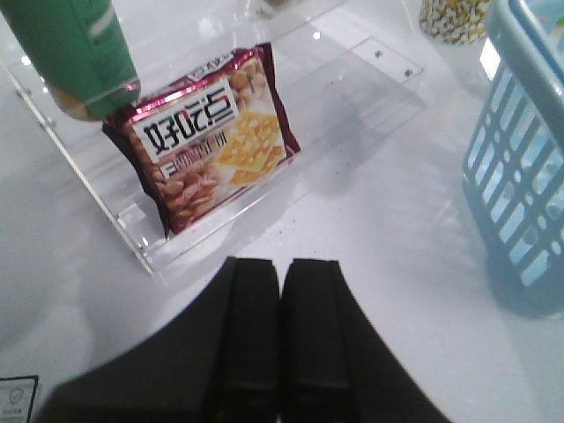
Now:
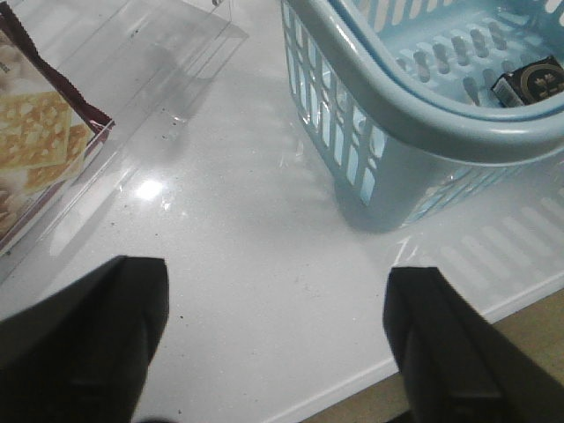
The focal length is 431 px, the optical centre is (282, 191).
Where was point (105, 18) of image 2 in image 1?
[308, 67]
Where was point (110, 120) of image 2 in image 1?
[299, 148]
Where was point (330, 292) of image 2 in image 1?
[465, 356]
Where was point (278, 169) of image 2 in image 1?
[434, 229]
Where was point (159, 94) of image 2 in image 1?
[339, 137]
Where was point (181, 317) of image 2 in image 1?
hidden
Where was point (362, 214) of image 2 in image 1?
[511, 294]
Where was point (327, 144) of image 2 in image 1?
[494, 219]
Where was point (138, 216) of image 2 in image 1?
[302, 232]
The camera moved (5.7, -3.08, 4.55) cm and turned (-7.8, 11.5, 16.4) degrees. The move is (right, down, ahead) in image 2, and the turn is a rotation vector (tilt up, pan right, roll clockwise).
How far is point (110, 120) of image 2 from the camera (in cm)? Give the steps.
Same point in image 1: (299, 148)
Lens distortion: small
With the camera's turn undone = (299, 148) rotated by (7.8, -11.5, -16.4) degrees = (190, 96)
Parallax in x = 190 − 110 = 80 px
Pixels from centre = 190 − 282 = -92 px
Depth = (focal length × move right − pixels from centre × move ahead) ÷ parallax = (431 × 5.7 − (-92) × 4.55) ÷ 80 = (2456.7 − (-418.6)) ÷ 80 = 2875.3 ÷ 80 = 35.9 cm
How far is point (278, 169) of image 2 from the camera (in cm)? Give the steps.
Same point in image 1: (434, 229)
Lens distortion: small
With the camera's turn undone = (434, 229) rotated by (7.8, -11.5, -16.4) degrees = (339, 140)
Parallax in x = 339 − 278 = 61 px
Pixels from centre = 339 − 282 = 57 px
Depth = (focal length × move right − pixels from centre × move ahead) ÷ parallax = (431 × 5.7 − 57 × 4.55) ÷ 61 = (2456.7 − 259.35) ÷ 61 = 2197.35 ÷ 61 = 36.0 cm
